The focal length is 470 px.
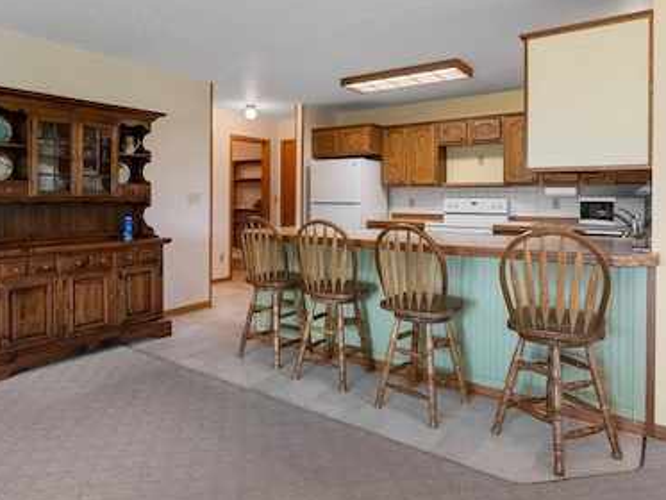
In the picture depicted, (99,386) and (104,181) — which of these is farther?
(104,181)

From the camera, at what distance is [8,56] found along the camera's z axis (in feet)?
11.0

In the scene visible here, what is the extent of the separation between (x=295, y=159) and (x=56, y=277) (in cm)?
377

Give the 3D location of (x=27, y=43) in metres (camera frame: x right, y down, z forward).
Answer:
(-2.32, -1.58, 3.46)

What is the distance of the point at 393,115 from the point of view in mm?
6214

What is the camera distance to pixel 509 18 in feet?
10.4

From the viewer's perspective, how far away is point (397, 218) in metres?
6.25

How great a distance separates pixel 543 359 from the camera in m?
2.72

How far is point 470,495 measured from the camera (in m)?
1.97

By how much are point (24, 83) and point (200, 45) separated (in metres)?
1.34

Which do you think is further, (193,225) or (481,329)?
(193,225)

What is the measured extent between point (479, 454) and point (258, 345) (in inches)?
79.7

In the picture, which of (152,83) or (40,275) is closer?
(40,275)

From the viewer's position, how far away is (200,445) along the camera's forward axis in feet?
7.66

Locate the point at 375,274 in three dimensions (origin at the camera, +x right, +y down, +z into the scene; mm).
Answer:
(293, 149, 3271)

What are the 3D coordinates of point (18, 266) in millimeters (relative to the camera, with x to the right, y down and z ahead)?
(-2065, 97, 3134)

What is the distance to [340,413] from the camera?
8.76ft

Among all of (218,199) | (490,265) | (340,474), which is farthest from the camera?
(218,199)

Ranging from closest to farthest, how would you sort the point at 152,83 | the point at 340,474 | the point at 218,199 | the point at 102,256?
1. the point at 340,474
2. the point at 102,256
3. the point at 152,83
4. the point at 218,199

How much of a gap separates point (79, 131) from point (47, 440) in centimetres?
219

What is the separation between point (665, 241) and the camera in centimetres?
230

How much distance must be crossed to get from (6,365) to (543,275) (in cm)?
324

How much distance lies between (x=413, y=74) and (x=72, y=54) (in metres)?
2.91
